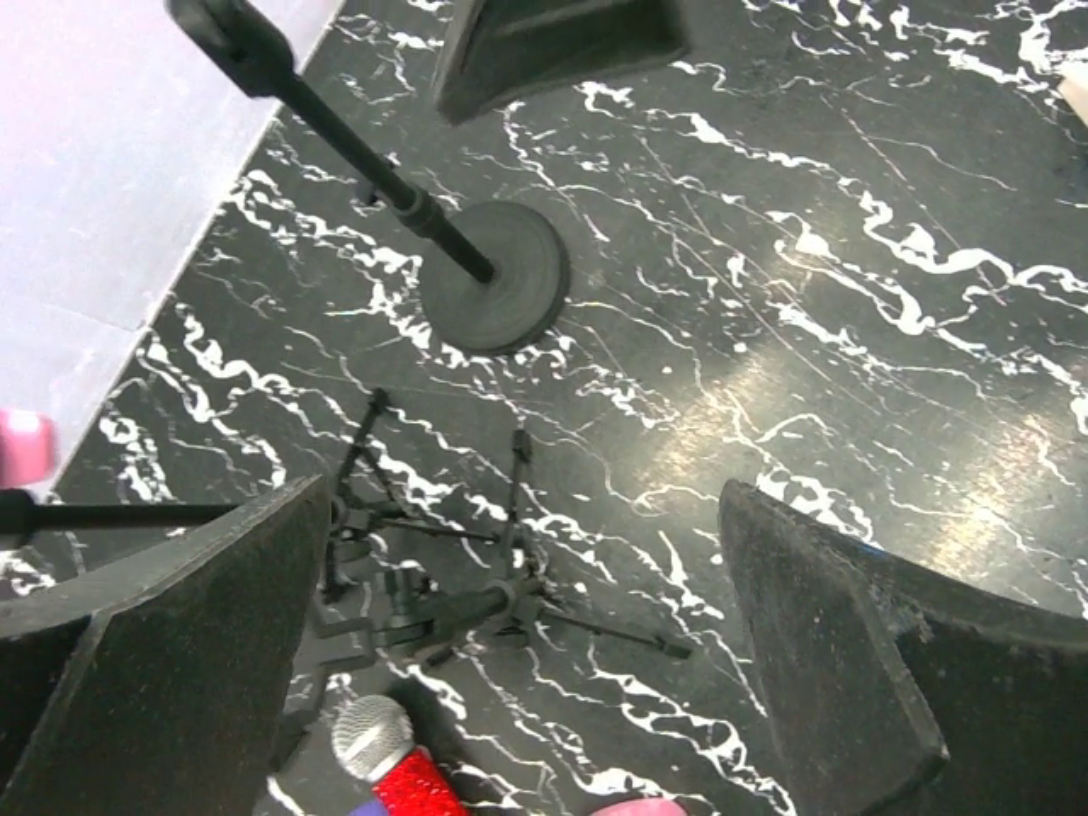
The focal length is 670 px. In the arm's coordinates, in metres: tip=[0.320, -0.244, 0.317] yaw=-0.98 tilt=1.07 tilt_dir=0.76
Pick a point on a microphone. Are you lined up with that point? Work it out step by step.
Microphone: at (376, 748)
Spot straight below the gripper: (663, 518)
Offset right in the picture ≈ -0.182 m
Offset up in the picture ≈ -0.147 m
Picture right, in the arm's axes = (cos(yaw), sin(yaw)) = (cos(-0.98), sin(-0.98)) = (0.557, -0.830)
Picture up, in the arm's axes = (-sin(yaw), cos(yaw)) = (0.830, 0.557)
Move = offset right · picture right + offset up · picture up = -0.182 · (0.557, -0.830) + (-0.147) · (0.830, 0.557) = (-0.223, 0.069) m
Target = tip + move = (0.320, -0.244) + (-0.223, 0.069) = (0.097, -0.175) m
Distance to move = √((-0.223)² + 0.069²) = 0.233 m
Lined up (within 0.02 m)? 0.233 ≥ 0.02, so no
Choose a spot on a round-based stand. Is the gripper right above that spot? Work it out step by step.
Round-based stand: at (493, 318)
Spot straight below the gripper: (663, 518)
Offset right in the picture ≈ -0.112 m
Offset up in the picture ≈ 0.139 m
Picture right, in the arm's axes = (cos(yaw), sin(yaw)) = (cos(-0.98), sin(-0.98)) = (0.557, -0.830)
Picture up, in the arm's axes = (-sin(yaw), cos(yaw)) = (0.830, 0.557)
Move = offset right · picture right + offset up · picture up = -0.112 · (0.557, -0.830) + 0.139 · (0.830, 0.557) = (0.053, 0.170) m
Target = tip + move = (0.320, -0.244) + (0.053, 0.170) = (0.373, -0.074) m
Distance to move = √(0.053² + 0.170²) = 0.178 m
Lined up (within 0.02 m)? 0.178 ≥ 0.02, so no
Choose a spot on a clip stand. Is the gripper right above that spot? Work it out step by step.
Clip stand: at (497, 267)
Spot straight below the gripper: (663, 518)
Offset right in the picture ≈ -0.109 m
Offset up in the picture ≈ 0.175 m
Picture right, in the arm's axes = (cos(yaw), sin(yaw)) = (cos(-0.98), sin(-0.98)) = (0.557, -0.830)
Picture up, in the arm's axes = (-sin(yaw), cos(yaw)) = (0.830, 0.557)
Move = offset right · picture right + offset up · picture up = -0.109 · (0.557, -0.830) + 0.175 · (0.830, 0.557) = (0.085, 0.188) m
Target = tip + move = (0.320, -0.244) + (0.085, 0.188) = (0.405, -0.056) m
Distance to move = √(0.085² + 0.188²) = 0.206 m
Lined up (within 0.02 m)? 0.206 ≥ 0.02, so no
